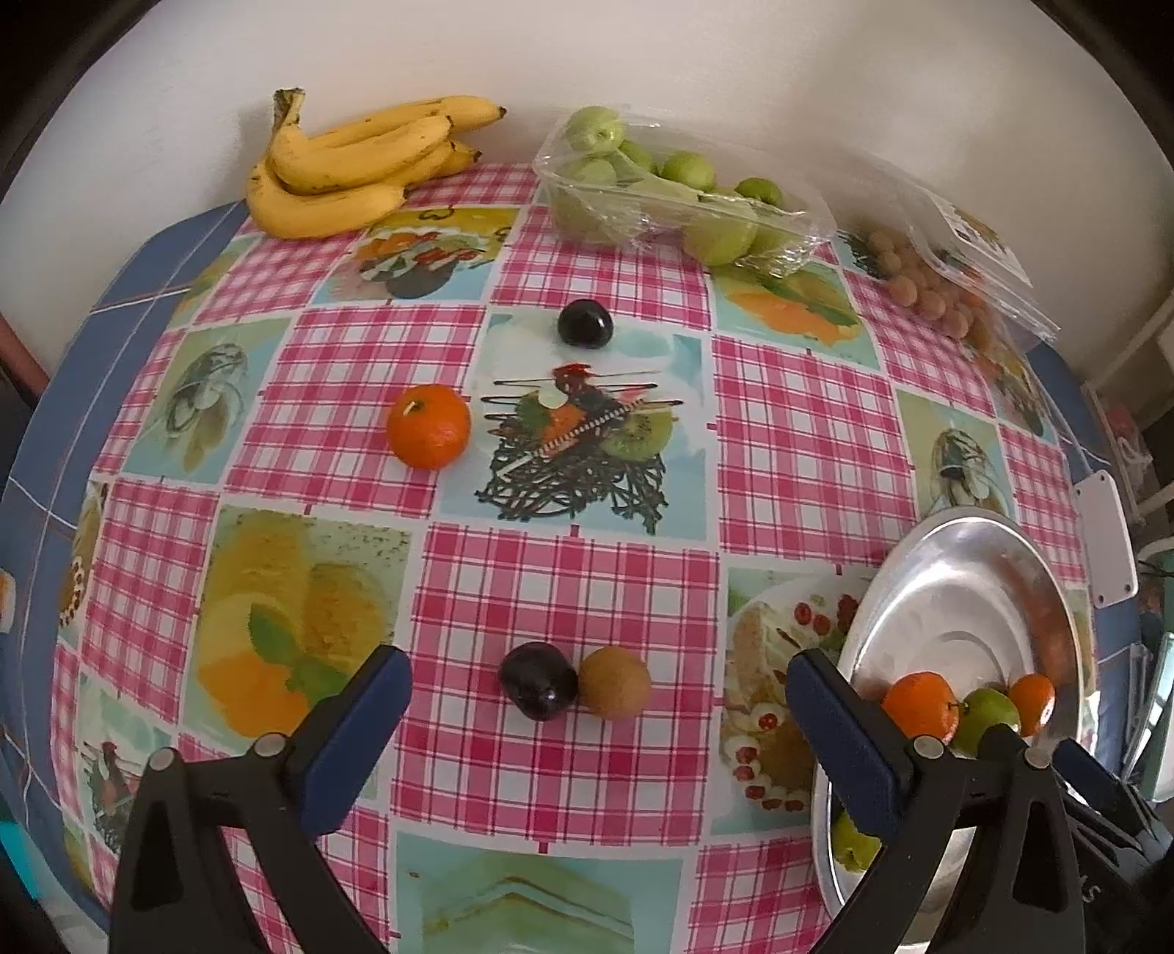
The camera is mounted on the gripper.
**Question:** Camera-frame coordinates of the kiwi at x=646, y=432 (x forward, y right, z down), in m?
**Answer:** (0.205, 0.024, -0.039)

